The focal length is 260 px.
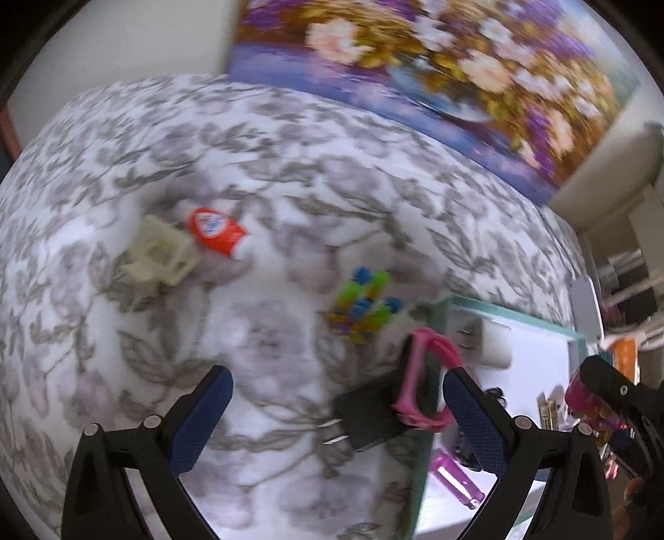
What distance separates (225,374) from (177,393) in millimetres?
83

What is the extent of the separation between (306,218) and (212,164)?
115mm

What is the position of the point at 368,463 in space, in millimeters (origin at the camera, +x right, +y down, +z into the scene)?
(23, 126, 156)

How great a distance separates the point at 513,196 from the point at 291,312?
0.40m

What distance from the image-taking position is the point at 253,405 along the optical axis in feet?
0.50

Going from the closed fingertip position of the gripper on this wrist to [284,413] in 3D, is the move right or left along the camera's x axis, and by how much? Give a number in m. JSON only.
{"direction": "left", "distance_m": 0.035}

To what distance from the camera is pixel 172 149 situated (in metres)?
0.20

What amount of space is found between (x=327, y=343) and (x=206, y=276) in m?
0.10

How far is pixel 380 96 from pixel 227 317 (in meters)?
0.34

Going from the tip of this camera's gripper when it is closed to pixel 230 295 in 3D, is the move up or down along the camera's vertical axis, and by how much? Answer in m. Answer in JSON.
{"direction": "up", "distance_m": 0.033}

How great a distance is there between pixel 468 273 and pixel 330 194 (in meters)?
0.16

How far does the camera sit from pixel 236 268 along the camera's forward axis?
0.18m

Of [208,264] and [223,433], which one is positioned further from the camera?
[208,264]

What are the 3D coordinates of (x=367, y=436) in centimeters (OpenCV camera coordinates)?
(1.9, 9.0, 14.1)

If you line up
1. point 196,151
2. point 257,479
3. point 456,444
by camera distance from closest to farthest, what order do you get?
point 257,479 → point 456,444 → point 196,151

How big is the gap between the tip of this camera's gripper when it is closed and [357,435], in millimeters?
57

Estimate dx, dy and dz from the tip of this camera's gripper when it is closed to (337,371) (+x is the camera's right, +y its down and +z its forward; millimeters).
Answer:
(1, 21, 44)

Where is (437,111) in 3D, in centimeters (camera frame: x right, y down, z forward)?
(14.3, -25.6, 27.3)

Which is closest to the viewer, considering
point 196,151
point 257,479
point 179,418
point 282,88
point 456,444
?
point 179,418

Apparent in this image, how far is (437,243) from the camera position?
237mm

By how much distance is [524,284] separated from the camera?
0.851 ft

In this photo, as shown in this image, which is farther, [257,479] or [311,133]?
[311,133]

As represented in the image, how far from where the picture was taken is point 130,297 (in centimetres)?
15.0

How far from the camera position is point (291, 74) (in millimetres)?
259

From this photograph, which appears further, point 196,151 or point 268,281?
point 196,151

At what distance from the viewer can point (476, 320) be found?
0.19 m

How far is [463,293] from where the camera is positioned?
0.725ft
